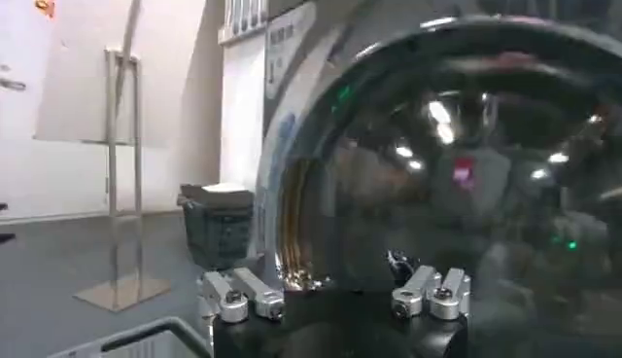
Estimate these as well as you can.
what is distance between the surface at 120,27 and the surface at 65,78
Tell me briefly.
A straight line from the surface at 120,27 to the surface at 65,78 would be 28.6cm long.
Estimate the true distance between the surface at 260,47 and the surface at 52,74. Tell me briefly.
The surface at 260,47 and the surface at 52,74 sit about 99.9cm from each other.
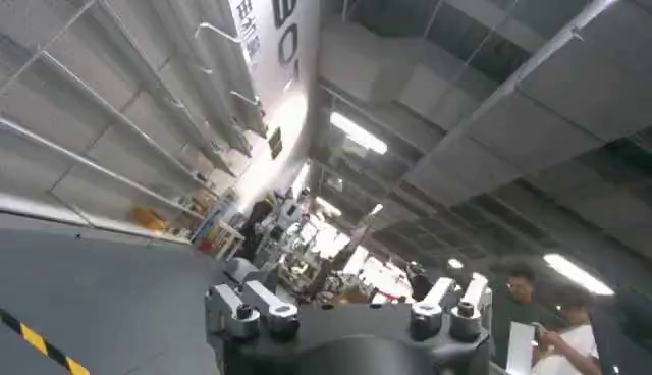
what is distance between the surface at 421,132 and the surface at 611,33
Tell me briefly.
A straight line from the surface at 421,132 to the surface at 611,33 would be 323.9cm long.
